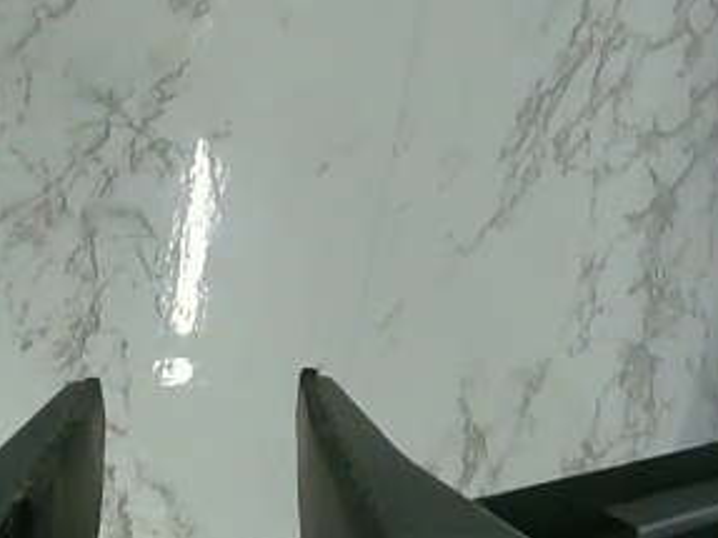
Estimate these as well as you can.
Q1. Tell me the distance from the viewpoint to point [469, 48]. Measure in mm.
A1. About 310 mm from the camera.

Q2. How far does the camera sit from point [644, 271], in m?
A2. It's about 0.415 m away.

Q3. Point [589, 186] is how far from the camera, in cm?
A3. Its depth is about 37.2 cm.

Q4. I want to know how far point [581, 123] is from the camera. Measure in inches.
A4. About 14.1 in.

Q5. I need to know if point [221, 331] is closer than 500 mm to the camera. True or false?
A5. True.

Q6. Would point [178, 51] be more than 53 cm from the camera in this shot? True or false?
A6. False.

